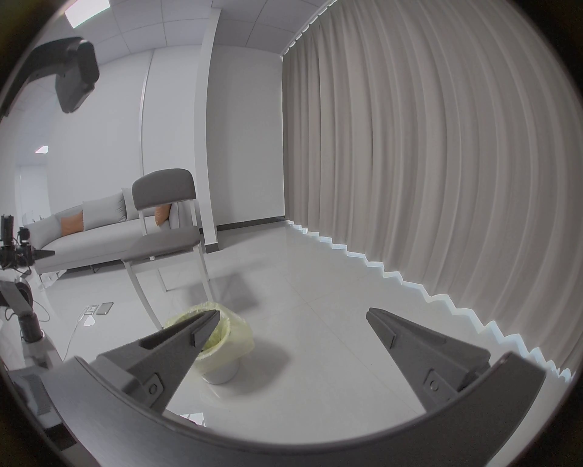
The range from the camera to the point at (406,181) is 851 millimeters.
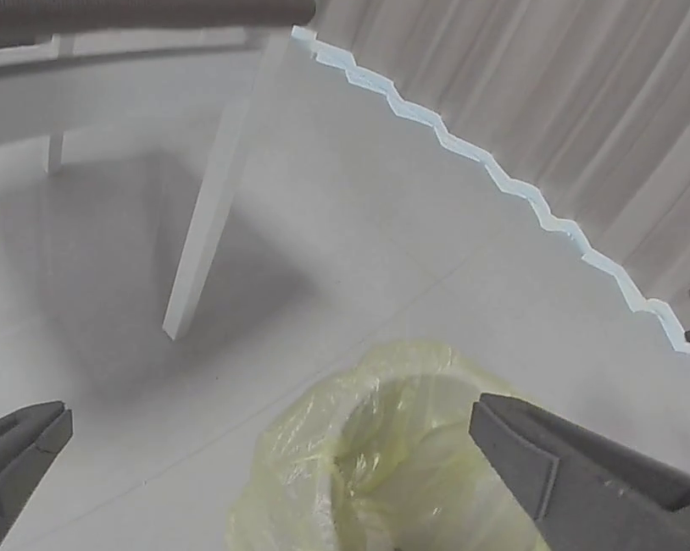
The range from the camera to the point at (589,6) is 1079 millimeters.
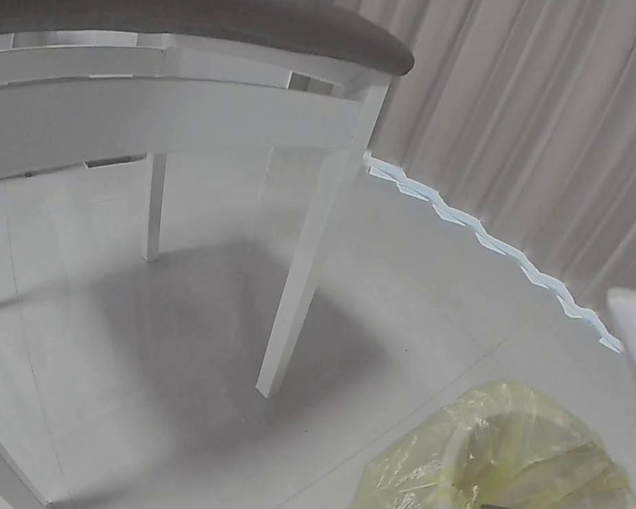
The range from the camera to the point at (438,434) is 221 millimeters.
